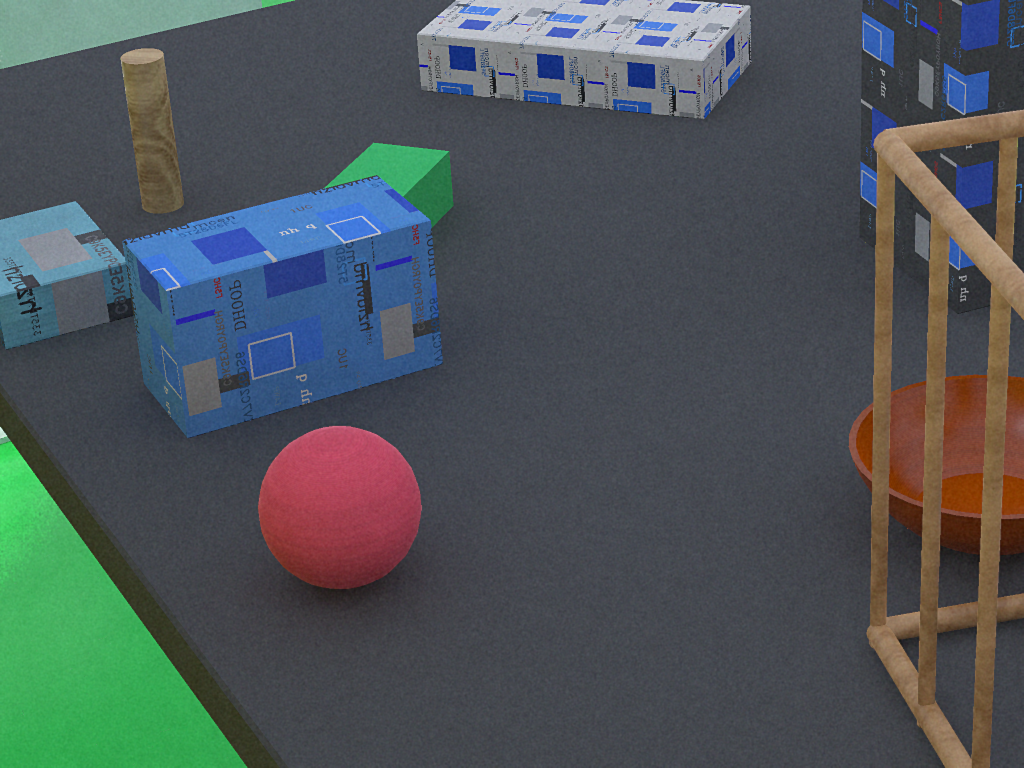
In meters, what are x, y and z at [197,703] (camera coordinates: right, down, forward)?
(-0.267, 0.271, 2.051)

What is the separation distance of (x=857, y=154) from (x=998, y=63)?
0.763ft

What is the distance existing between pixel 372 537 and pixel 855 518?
0.688ft

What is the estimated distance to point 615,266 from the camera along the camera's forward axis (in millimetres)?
1245

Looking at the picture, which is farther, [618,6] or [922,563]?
[618,6]

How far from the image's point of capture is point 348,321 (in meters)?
1.128

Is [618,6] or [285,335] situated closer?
[285,335]

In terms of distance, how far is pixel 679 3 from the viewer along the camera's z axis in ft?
4.816

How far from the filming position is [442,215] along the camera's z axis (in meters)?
1.310

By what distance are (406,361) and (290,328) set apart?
0.215 ft

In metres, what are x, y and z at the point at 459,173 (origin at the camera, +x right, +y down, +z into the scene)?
(-0.030, -0.118, 1.359)

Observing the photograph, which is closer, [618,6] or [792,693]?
[792,693]

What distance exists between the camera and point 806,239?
1.259 m

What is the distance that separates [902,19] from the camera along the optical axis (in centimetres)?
115.9

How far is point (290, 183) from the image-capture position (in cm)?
136.1

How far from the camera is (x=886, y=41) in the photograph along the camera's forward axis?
1.179m

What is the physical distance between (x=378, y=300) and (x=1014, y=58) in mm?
316
